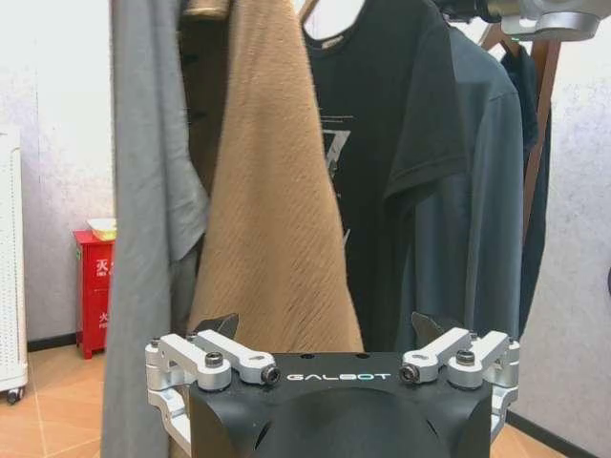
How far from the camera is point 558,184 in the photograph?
4.487ft

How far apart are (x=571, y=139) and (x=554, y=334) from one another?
71.9 cm

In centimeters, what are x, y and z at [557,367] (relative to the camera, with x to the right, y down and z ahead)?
(94.0, 50.4, 140.6)

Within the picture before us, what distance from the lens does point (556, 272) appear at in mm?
1388

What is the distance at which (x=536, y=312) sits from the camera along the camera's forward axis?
57.06 inches

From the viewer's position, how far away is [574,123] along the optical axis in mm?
1314

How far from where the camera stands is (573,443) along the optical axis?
4.526ft

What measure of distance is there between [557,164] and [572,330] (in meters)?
0.61

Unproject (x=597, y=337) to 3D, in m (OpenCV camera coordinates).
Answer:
(1.018, 0.363, 1.312)

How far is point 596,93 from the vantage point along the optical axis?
1265mm

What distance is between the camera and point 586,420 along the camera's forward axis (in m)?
1.35

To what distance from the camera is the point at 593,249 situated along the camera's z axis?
51.23 inches

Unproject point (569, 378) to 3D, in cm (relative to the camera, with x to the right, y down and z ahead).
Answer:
(96.9, 53.4, 138.1)

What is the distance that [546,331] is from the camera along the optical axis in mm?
1424
